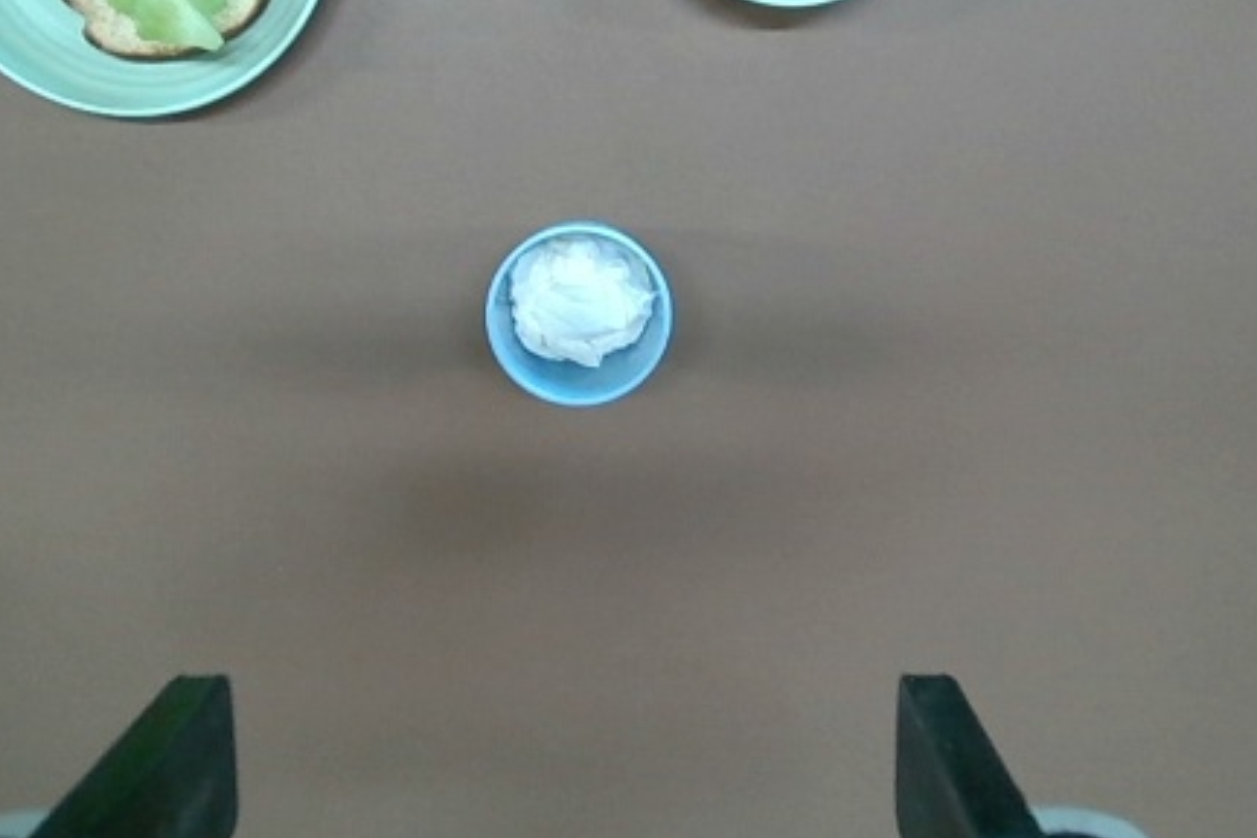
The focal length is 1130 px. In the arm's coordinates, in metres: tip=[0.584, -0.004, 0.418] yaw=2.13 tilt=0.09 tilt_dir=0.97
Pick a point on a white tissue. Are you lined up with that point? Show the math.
White tissue: pixel (583, 292)
Where the gripper would land: (590, 279)
Gap right in the picture ≈ -0.004 m
Gap up in the picture ≈ -0.006 m
Picture right, in the arm's axes = (cos(yaw), sin(yaw)) = (cos(2.13), sin(2.13)) = (-0.531, 0.848)
Picture up, in the arm's axes = (-sin(yaw), cos(yaw)) = (-0.848, -0.531)
Move = gap right · picture right + gap up · picture up = -0.004 · (-0.531, 0.848) + (-0.006) · (-0.848, -0.531) = (0.007, 0.000) m
Target = tip + move = (0.584, -0.004) + (0.007, 0.000) = (0.591, -0.004) m
Distance to move = √(0.007² + 0.000²) = 0.007 m
Lined up (within 0.02 m)? 0.007 < 0.02, so yes
